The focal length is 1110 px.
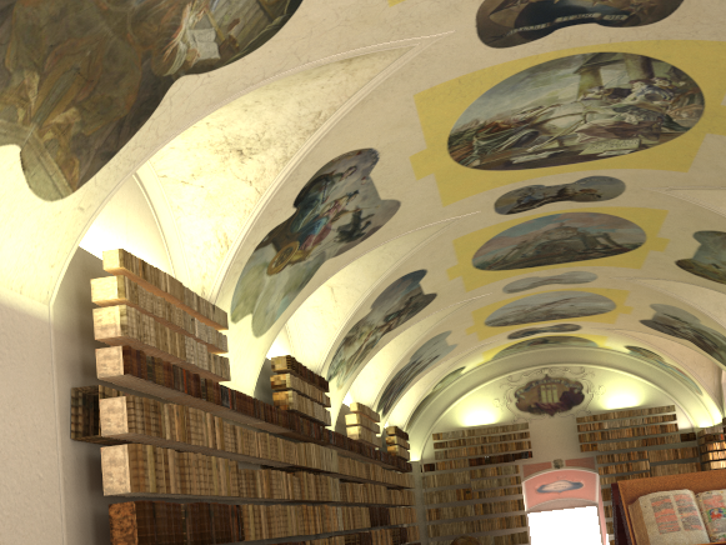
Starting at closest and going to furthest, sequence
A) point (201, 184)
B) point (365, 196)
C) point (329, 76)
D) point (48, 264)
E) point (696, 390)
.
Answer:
1. point (48, 264)
2. point (329, 76)
3. point (201, 184)
4. point (365, 196)
5. point (696, 390)

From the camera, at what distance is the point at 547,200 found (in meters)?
20.9

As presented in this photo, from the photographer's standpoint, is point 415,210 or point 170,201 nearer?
point 170,201

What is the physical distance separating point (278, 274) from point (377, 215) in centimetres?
224

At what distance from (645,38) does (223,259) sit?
20.1 feet

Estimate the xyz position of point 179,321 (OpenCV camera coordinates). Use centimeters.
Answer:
(-207, 56, 1251)

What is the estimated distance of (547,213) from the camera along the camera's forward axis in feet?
71.4

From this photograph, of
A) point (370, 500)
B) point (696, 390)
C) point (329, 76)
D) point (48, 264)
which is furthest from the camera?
point (696, 390)

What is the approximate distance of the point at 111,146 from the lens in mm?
10484

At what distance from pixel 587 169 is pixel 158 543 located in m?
11.2

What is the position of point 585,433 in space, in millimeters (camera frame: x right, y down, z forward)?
(7859, 5669, 38712)

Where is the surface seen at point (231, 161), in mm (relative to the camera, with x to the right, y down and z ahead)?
(-1648, -1385, 14095)

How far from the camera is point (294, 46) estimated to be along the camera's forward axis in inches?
459

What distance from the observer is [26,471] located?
30.8 ft

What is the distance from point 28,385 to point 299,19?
4458 millimetres

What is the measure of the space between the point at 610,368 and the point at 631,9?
27.2 metres

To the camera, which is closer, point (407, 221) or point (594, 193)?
point (407, 221)

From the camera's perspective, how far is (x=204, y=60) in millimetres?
10756

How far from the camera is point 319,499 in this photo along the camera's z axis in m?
19.5

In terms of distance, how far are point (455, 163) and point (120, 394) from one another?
25.9 ft

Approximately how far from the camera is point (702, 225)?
2183cm

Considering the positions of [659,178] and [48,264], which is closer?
[48,264]

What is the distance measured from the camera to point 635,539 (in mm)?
8237
